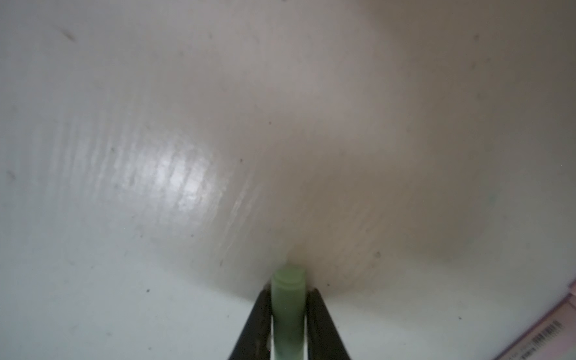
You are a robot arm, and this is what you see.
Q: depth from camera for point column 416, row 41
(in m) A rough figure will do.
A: 0.06
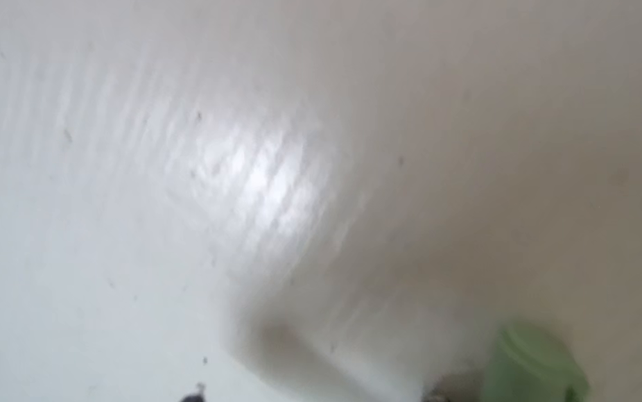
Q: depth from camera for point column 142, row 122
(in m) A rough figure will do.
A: 0.09
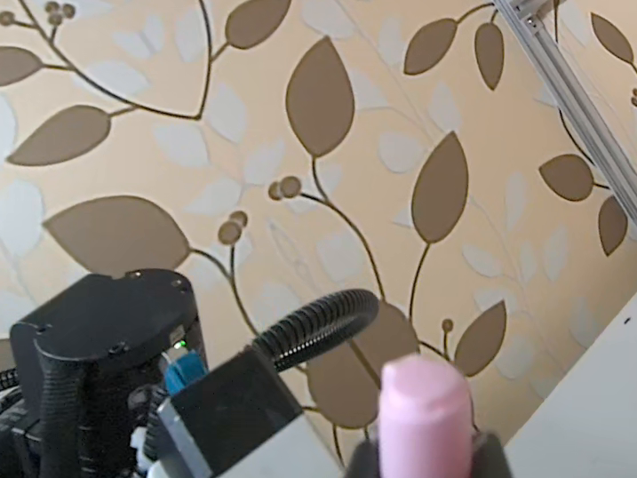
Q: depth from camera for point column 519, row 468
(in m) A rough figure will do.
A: 0.72
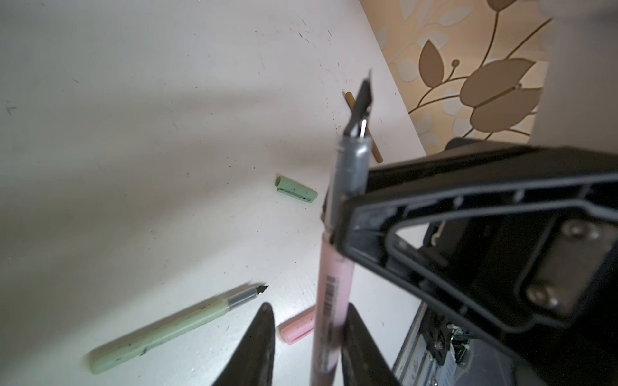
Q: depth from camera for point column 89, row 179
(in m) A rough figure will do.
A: 0.16
